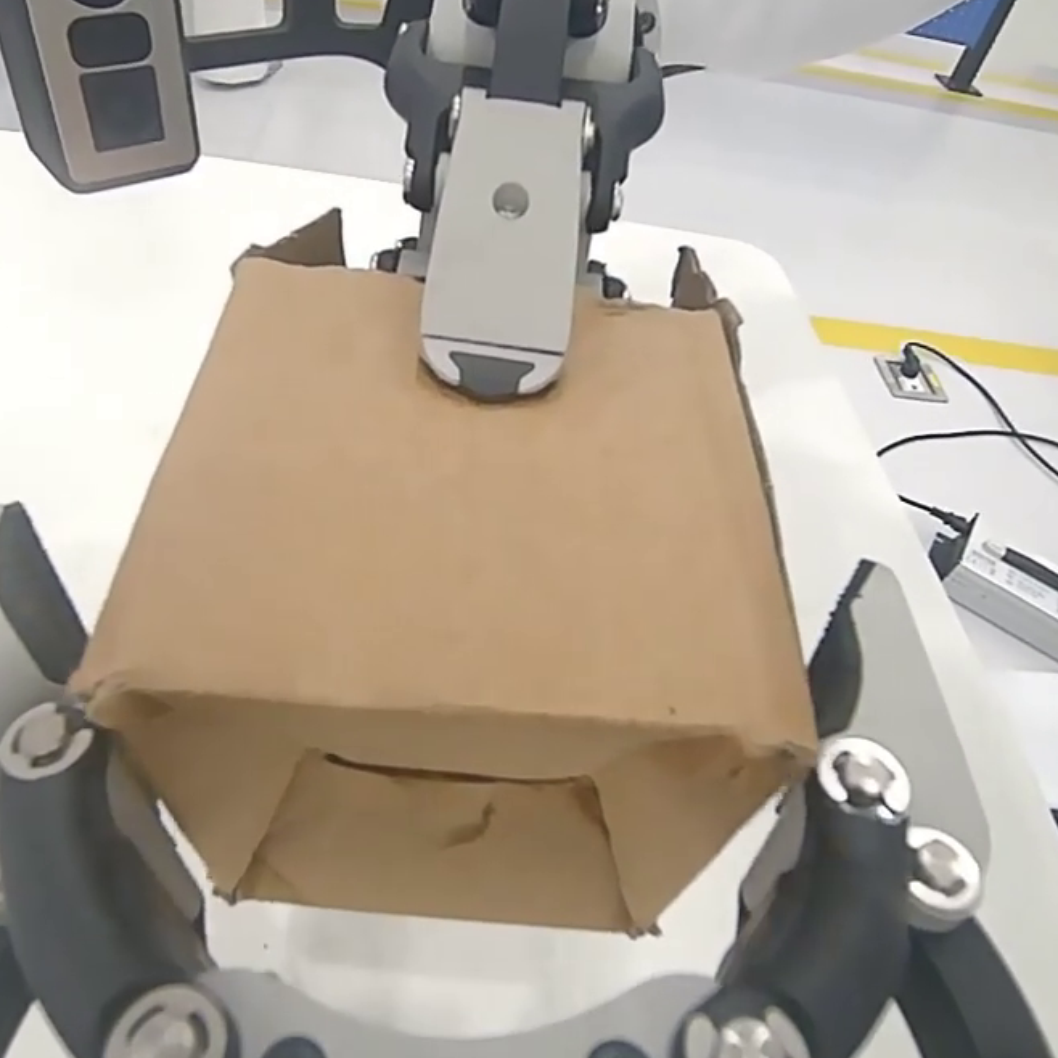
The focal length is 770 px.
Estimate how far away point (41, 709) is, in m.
0.086
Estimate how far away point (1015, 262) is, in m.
1.937
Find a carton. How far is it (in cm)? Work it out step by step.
Position in the image: (460, 544)
Edge pixels: (118, 566), (798, 634)
Apparent span = sqrt((798 - 118)^2 + (634 - 566)^2) = 683 px
Real span ≈ 8.0 cm
Distance = focal length * real span / apparent span = 770 * 8.0 / 683 = 9.0 cm
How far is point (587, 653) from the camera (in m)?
0.086
